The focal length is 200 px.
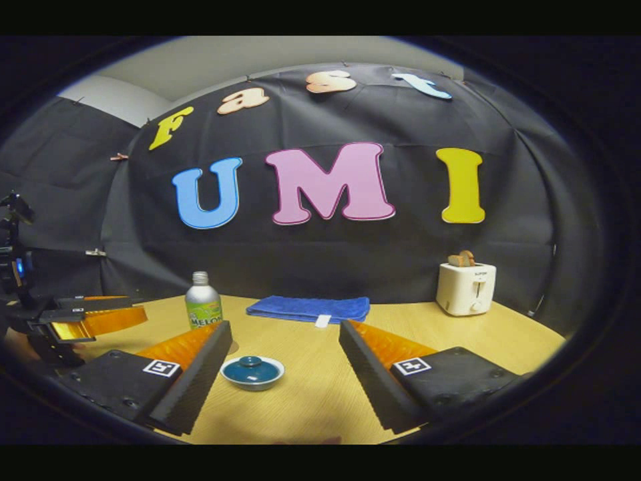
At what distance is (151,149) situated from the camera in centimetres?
51.4

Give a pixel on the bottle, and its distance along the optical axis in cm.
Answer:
(203, 304), 26.1 cm

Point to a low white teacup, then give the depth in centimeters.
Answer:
(252, 379), 18.2 centimeters

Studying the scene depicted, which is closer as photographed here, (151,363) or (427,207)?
(151,363)

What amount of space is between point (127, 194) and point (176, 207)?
248mm

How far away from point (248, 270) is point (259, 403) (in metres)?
0.533

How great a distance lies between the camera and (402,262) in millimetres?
552

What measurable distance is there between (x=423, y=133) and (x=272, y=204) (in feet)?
1.848

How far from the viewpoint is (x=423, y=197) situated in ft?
1.651

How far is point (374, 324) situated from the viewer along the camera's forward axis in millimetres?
448

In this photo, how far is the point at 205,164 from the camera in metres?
0.596

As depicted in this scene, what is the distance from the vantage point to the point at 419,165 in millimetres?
485

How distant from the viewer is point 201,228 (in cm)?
64.7

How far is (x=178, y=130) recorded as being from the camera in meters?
0.585

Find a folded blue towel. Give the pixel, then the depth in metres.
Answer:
(310,308), 0.556 metres

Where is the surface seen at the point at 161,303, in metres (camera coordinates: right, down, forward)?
(-0.578, 0.258, 0.533)

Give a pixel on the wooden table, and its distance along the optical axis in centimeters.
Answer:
(316, 394), 18.9 centimeters

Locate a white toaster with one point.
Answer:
[465,288]

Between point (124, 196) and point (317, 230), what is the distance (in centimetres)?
76.9

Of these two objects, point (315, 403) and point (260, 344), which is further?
point (260, 344)

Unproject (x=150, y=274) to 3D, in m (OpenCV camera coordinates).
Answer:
(-0.726, 0.152, 0.627)

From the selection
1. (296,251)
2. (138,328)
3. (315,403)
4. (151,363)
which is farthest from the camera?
(296,251)
